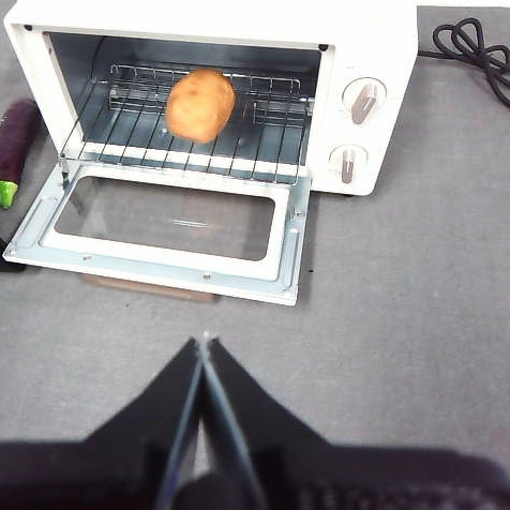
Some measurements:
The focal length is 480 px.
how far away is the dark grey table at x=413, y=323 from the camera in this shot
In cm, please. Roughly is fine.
47 cm
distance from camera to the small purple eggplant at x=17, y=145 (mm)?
600 mm
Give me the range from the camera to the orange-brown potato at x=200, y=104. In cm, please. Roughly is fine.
46 cm
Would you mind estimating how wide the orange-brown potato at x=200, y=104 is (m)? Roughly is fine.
0.07 m
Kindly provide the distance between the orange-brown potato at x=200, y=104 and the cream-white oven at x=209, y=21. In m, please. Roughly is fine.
0.07 m
